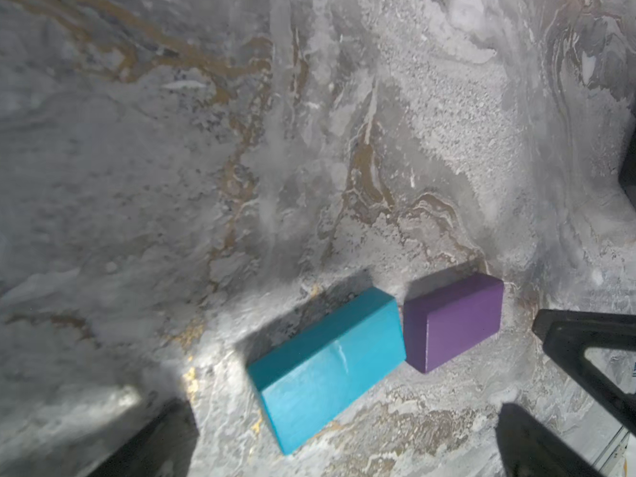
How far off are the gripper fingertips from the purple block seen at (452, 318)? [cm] Around 7.6 centimetres
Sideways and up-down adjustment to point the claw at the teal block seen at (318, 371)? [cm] Left by 0.9 centimetres; up by 0.1 centimetres
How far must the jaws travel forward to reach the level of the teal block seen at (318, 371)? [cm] Around 1.8 centimetres
